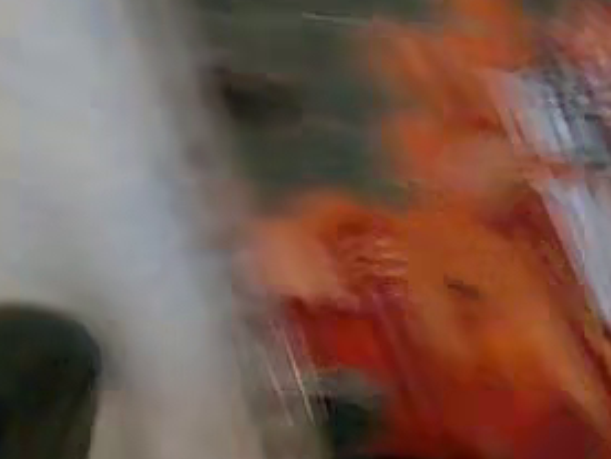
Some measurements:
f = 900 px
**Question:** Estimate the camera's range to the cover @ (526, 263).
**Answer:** 0.136 m

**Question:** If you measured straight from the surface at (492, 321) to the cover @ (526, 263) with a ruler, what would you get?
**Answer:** 0.012 m

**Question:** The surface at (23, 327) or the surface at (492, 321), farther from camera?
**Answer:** The surface at (492, 321)

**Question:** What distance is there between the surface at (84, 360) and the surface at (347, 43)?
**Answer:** 0.066 m

